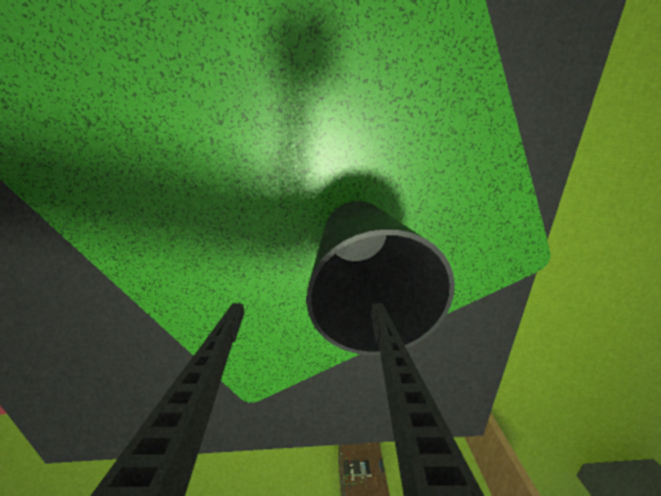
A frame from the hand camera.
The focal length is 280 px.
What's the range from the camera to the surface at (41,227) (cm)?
Roughly 25.3cm.
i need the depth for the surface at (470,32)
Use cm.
Maybe 20.7cm.
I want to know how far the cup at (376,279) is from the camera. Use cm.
Somewhere near 24.7cm.
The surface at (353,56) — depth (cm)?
Somewhere near 20.9cm.
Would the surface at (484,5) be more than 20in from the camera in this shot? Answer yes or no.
no
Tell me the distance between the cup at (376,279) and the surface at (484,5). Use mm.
Looks like 221mm.
